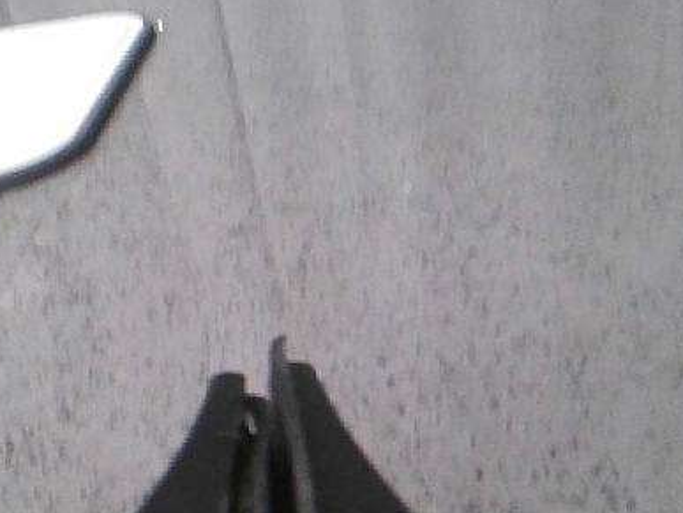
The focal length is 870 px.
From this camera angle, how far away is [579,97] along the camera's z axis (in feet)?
1.255

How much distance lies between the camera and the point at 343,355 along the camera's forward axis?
0.833ft

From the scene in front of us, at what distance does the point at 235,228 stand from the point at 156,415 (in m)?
0.098

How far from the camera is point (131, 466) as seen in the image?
0.226m

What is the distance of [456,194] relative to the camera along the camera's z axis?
0.324 m

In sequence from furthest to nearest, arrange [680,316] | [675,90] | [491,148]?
[675,90], [491,148], [680,316]

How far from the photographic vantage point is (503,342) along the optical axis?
9.90 inches

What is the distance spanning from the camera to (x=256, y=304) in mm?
280

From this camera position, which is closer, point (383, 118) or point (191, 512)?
point (191, 512)

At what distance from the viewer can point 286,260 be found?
0.301 m

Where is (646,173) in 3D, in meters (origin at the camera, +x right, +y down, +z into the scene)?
(0.107, -0.030, 0.322)

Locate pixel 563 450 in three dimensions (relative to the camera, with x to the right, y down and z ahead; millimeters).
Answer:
(52, 45, 217)

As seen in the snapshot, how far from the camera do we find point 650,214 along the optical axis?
29.9cm

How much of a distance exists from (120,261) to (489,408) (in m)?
0.148

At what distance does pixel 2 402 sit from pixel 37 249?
8.9 cm

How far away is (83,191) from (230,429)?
0.291 meters

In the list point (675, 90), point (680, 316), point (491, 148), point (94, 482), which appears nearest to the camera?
point (94, 482)

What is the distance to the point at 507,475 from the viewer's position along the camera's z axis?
21.2 centimetres

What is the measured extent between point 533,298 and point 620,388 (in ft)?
0.140

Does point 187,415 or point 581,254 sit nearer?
point 187,415

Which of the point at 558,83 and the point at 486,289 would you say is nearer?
the point at 486,289

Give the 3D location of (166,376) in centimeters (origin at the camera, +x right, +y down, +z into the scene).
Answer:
(-5.1, 3.5, 25.4)

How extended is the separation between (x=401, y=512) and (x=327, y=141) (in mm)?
304
